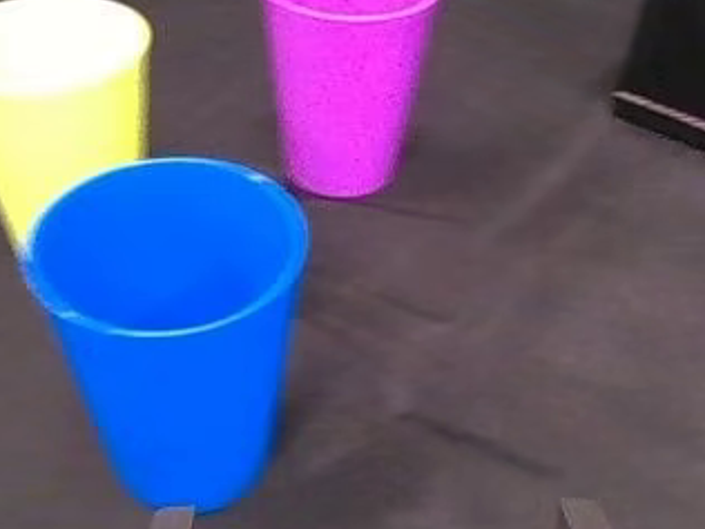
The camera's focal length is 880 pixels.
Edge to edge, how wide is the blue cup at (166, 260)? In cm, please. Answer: ~5.7 cm
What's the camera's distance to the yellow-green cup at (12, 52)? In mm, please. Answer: ~292 mm
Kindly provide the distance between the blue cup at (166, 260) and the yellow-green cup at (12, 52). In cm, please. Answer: ~10.6 cm
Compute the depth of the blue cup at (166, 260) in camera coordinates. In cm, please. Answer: ~24.0 cm
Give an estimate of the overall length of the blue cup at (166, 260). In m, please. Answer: ~0.087 m
